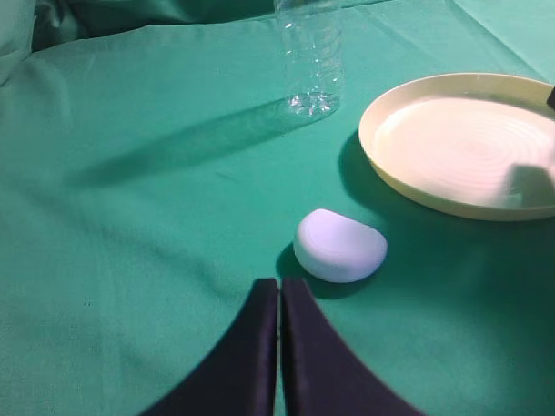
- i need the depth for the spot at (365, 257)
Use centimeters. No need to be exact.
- 27 cm.
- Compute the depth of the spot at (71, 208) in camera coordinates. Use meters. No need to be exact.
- 0.39 m.
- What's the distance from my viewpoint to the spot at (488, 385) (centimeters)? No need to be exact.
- 23 cm.
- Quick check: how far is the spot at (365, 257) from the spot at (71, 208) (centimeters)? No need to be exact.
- 26 cm.
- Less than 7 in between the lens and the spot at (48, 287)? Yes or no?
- No.
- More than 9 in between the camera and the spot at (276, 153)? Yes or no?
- Yes.
